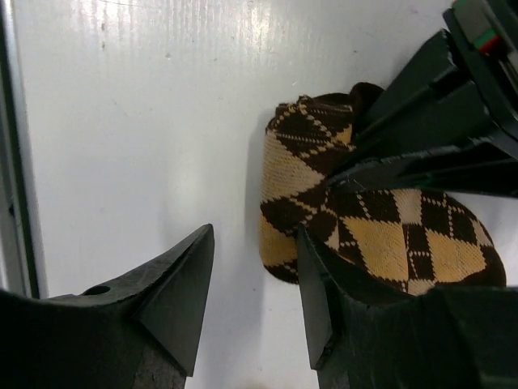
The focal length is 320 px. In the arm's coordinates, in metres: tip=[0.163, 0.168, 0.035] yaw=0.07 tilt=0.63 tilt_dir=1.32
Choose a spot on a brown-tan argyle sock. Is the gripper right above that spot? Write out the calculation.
Brown-tan argyle sock: pixel (416, 239)
Spot straight below the gripper: (245, 212)
Offset right in the picture ≈ 0.108 m
Offset up in the picture ≈ -0.025 m
Picture right, in the arm's axes = (cos(yaw), sin(yaw)) = (cos(0.07), sin(0.07)) = (0.998, 0.070)
Picture up, in the arm's axes = (-sin(yaw), cos(yaw)) = (-0.070, 0.998)
Move = offset right · picture right + offset up · picture up = 0.108 · (0.998, 0.070) + (-0.025) · (-0.070, 0.998) = (0.110, -0.017) m
New position = tip + move = (0.163, 0.168) + (0.110, -0.017) = (0.273, 0.151) m
Length of the move = √(0.110² + (-0.017)²) = 0.111 m
Lined up (within 0.02 m)? 0.111 ≥ 0.02, so no
